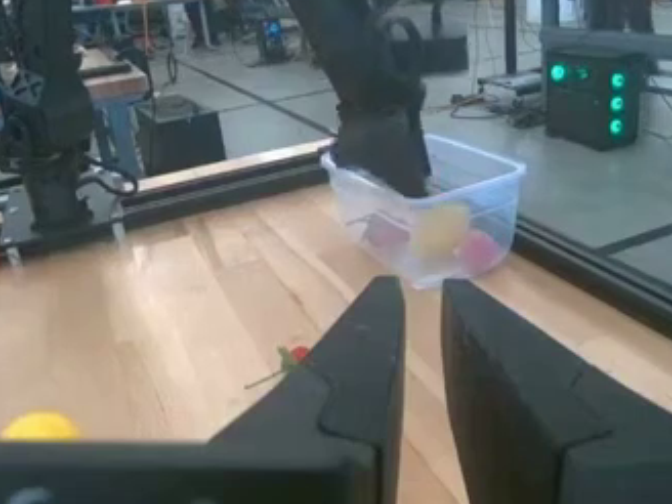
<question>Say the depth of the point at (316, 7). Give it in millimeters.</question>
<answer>491 millimeters</answer>
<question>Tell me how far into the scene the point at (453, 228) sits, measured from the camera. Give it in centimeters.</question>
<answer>53.1 centimeters</answer>
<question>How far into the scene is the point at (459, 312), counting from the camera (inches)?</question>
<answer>3.7 inches</answer>
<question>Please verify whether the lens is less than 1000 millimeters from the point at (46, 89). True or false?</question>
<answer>true</answer>
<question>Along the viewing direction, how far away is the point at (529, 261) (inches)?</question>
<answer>22.9 inches</answer>
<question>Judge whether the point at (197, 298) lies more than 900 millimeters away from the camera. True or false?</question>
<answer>false</answer>
